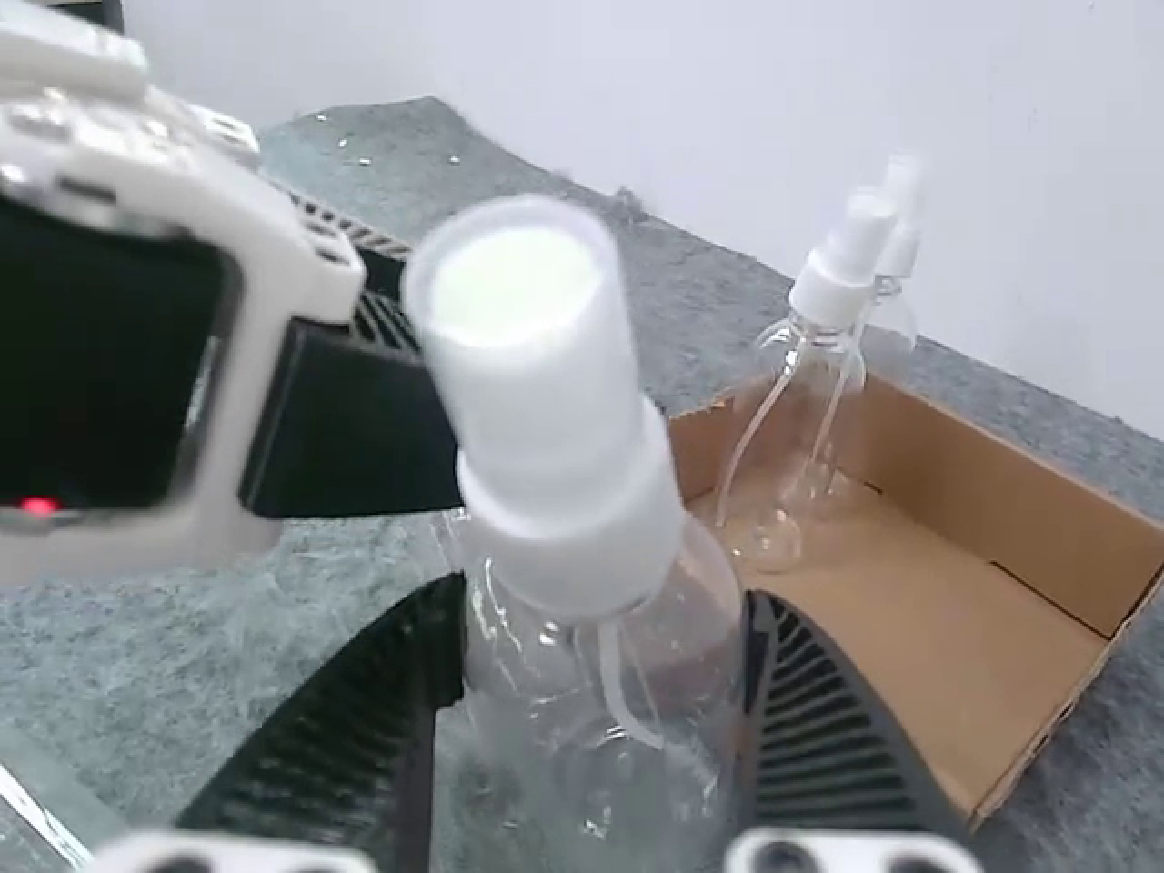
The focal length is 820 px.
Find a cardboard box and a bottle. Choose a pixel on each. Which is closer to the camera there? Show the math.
Cardboard box: pixel (979, 586), depth ≈ 32.6 cm
Bottle: pixel (802, 391), depth ≈ 27.7 cm
Compare the depths: 27.7 < 32.6
Closer: bottle
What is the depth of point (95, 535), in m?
0.095
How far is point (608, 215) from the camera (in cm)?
57.9
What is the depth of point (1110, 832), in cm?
25.2
